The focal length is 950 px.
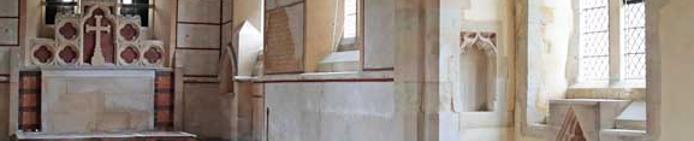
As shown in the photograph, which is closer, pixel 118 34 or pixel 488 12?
pixel 488 12

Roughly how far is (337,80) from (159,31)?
4.51 metres

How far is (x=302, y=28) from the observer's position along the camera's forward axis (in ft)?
32.5

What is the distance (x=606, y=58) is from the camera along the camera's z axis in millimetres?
6094

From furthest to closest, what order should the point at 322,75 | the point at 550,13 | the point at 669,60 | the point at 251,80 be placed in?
the point at 251,80 → the point at 322,75 → the point at 550,13 → the point at 669,60

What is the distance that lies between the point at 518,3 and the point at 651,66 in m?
1.60

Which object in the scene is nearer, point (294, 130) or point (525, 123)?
point (525, 123)

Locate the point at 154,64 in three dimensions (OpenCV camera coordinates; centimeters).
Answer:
(-254, -8, 1267)

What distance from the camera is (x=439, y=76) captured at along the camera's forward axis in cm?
648

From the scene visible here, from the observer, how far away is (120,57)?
1248 centimetres

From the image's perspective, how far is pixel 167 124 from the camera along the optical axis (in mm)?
12720

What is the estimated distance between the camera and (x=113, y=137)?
11102 mm

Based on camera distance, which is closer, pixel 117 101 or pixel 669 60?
pixel 669 60

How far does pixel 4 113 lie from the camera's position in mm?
12050

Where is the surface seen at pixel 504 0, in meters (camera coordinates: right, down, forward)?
(1.09, -0.48, 6.49)

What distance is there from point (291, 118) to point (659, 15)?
5878 mm

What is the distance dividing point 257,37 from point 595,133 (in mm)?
7016

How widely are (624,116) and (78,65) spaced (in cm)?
849

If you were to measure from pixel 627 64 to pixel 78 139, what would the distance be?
7.04 meters

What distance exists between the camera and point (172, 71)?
12.8 meters

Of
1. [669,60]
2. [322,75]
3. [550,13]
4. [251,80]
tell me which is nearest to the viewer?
[669,60]

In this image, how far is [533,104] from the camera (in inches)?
249

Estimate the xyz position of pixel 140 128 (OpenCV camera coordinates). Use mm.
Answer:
(-2706, 758, 12558)
